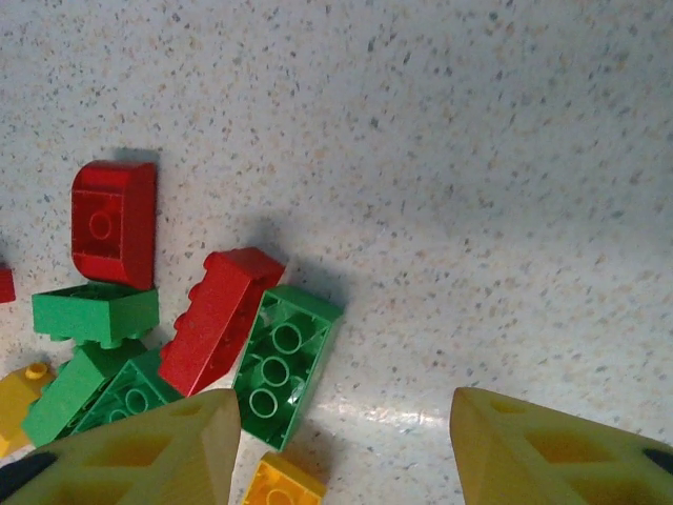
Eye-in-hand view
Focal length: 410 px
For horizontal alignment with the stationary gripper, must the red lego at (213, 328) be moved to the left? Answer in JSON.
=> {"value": false}
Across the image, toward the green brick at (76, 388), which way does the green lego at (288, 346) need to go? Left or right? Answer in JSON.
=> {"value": "left"}
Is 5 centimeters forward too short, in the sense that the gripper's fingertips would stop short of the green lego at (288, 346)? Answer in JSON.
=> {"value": true}
